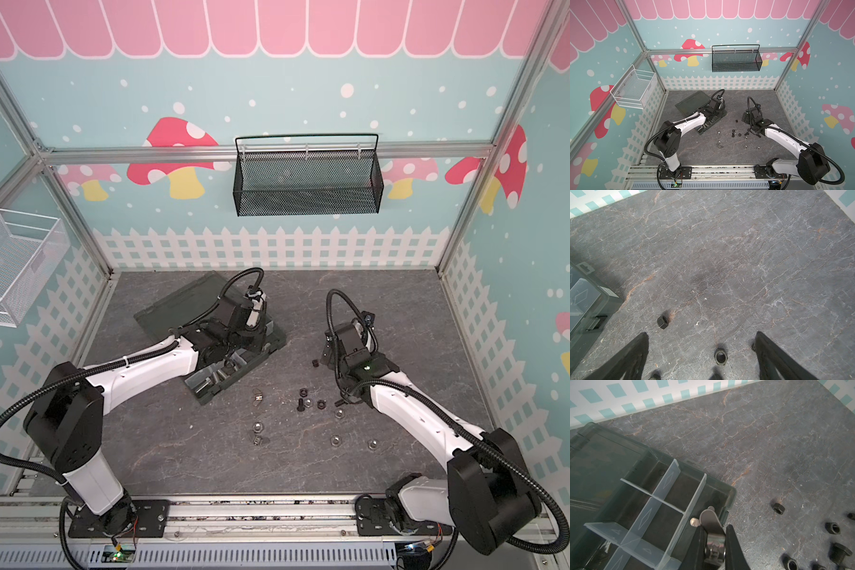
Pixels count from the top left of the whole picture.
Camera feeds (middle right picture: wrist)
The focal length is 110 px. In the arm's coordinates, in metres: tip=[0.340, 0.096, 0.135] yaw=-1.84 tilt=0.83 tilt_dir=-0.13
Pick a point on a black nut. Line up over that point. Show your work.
Black nut: at (720, 356)
Spot straight below the gripper: (710, 329)
Gap right in the picture ~ 0.016 m
Gap up in the picture ~ -0.039 m
Picture right, in the arm's axes = (cos(yaw), sin(yaw)) = (cos(-1.84), sin(-1.84)) = (-0.266, -0.964)
Picture up, in the arm's axes = (-sin(yaw), cos(yaw)) = (0.964, -0.266)
Move = gap right * picture right + gap up * picture up = 0.016 * (-0.266, -0.964) + (-0.039) * (0.964, -0.266) = (-0.042, -0.005) m
Goal = tip + move = (0.340, 0.096) + (-0.042, -0.005) = (0.298, 0.091) m
Distance to move = sqrt((-0.042)**2 + (-0.005)**2) = 0.042 m
Lined up to begin with (within 0.02 m)? 0.042 >= 0.02, so no
